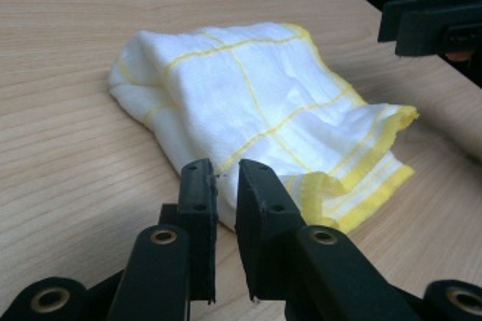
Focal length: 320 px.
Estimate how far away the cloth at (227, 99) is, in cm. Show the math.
Physical span ~ 13.4 cm
Endpoints: (137, 34), (377, 208)
Apparent span = sqrt((377 - 137)**2 + (208 - 34)**2) = 296 px
Depth = focal length * physical span / apparent span = 320 * 13.4 / 296 = 14.5 cm
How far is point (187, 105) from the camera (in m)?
0.131
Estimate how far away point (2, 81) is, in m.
0.147
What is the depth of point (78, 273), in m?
0.110
